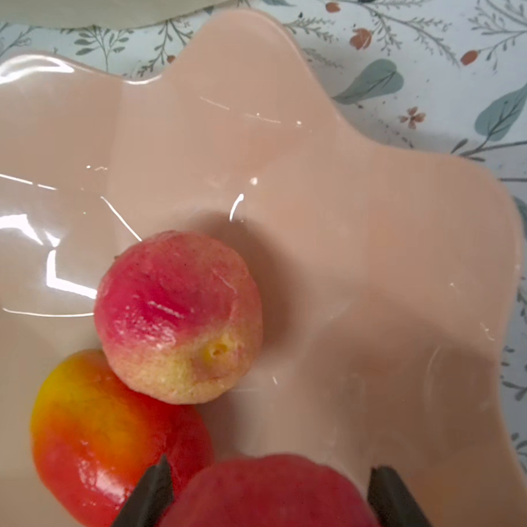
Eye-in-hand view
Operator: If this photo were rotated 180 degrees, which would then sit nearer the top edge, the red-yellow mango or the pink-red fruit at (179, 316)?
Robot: the red-yellow mango
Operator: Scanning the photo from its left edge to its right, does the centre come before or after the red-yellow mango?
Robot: after
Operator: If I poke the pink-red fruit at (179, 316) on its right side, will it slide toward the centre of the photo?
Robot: no
